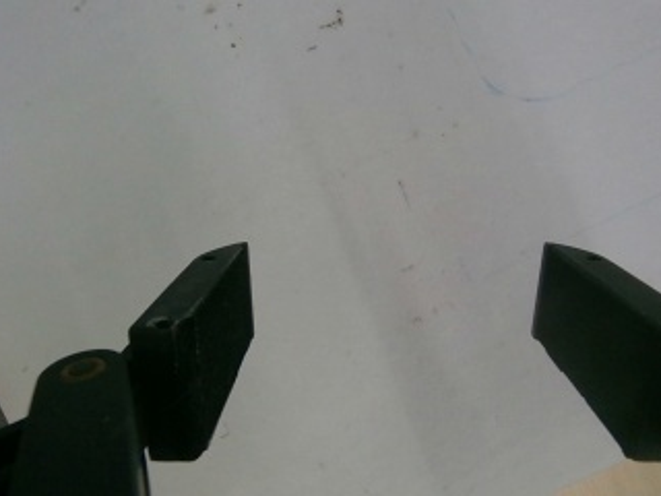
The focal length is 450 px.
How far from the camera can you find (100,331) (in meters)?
0.23

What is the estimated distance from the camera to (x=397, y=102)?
23.3 cm

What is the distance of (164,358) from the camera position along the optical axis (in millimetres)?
70

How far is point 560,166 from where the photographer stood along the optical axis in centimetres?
23.1

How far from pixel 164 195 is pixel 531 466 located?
0.24 m

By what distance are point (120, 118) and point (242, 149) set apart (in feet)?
0.21

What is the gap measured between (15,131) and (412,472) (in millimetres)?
269

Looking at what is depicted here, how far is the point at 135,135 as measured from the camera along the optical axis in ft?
0.77

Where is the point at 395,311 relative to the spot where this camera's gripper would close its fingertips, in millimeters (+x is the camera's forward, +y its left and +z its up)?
(120, -20, -26)

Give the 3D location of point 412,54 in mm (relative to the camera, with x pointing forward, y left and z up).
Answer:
(233, -43, 101)

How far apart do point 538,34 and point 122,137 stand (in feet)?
0.73

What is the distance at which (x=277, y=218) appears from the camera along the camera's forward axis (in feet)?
0.77

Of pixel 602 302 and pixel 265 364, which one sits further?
pixel 265 364

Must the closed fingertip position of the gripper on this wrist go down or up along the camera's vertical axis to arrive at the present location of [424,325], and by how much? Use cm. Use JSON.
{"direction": "down", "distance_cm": 3.4}

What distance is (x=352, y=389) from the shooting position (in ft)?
0.76

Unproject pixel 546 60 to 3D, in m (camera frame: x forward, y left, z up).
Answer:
(0.232, -0.115, 0.099)

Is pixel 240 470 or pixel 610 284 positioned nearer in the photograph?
pixel 610 284

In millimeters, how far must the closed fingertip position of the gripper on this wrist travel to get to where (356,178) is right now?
129

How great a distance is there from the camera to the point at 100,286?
0.23 meters

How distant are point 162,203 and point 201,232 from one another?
2.5 cm

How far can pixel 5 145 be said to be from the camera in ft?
0.77

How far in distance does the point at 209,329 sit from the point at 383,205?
16.4 cm

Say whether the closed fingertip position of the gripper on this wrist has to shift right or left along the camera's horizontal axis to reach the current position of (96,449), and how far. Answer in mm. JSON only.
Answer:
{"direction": "left", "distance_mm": 42}

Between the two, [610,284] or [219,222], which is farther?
[219,222]

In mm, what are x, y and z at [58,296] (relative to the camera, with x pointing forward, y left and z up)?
(234, 138, -25)
